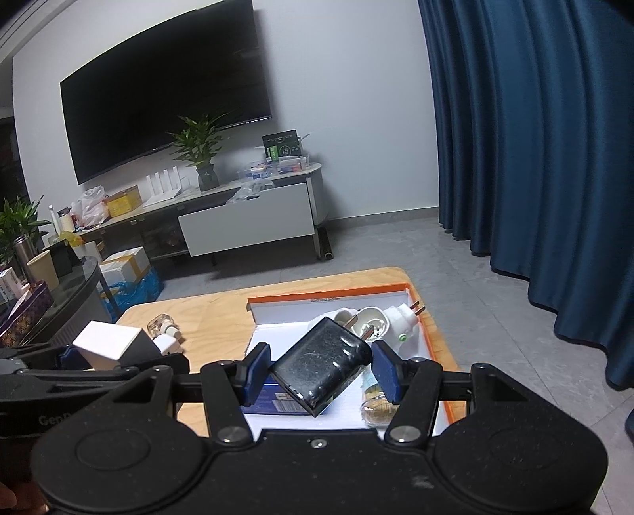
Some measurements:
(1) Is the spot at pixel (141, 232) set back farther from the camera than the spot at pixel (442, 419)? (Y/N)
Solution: Y
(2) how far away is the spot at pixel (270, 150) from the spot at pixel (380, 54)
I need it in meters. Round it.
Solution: 0.8 m
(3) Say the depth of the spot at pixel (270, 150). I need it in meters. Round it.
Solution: 1.4 m
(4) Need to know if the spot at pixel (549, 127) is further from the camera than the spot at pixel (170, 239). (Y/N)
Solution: N
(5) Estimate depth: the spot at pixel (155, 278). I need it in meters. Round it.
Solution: 1.4 m
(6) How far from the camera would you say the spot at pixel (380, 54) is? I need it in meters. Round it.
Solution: 1.2 m
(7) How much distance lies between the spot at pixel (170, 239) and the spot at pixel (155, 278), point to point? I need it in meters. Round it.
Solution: 0.2 m
